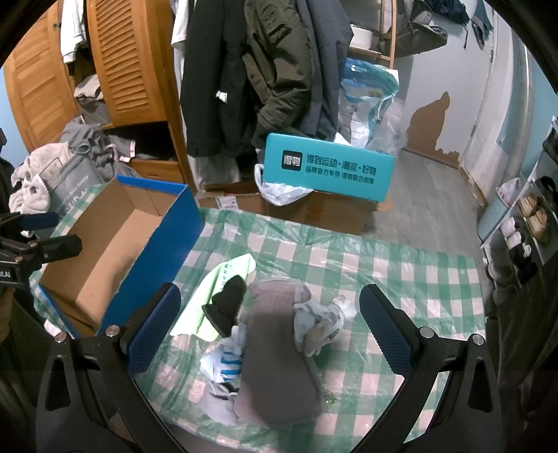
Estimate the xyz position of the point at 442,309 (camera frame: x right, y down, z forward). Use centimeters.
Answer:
(32.2, 15.7, 28.3)

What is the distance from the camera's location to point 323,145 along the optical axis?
0.500 m

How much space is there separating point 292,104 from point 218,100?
0.790 feet

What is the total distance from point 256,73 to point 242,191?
0.474 m

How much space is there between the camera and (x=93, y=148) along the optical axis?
72.1cm

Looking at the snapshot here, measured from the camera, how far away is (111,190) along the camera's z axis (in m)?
0.383

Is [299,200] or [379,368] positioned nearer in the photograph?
[379,368]

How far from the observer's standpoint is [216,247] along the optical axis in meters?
0.375

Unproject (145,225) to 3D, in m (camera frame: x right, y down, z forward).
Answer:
(-0.282, 0.001, 0.433)

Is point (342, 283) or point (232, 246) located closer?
point (342, 283)

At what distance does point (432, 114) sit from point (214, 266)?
5.614 ft

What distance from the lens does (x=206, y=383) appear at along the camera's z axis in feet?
0.773

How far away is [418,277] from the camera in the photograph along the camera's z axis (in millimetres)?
330

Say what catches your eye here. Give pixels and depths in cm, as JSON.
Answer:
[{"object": "black sock", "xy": [227, 307], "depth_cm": 28.8}, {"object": "striped sock", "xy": [223, 362], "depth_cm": 22.5}, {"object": "grey cloth", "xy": [275, 355], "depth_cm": 23.0}, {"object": "checked cloth", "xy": [400, 272], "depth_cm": 34.2}]

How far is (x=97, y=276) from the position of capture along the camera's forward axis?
1.133 feet

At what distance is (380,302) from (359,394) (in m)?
0.268

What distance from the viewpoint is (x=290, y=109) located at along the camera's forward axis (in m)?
0.474
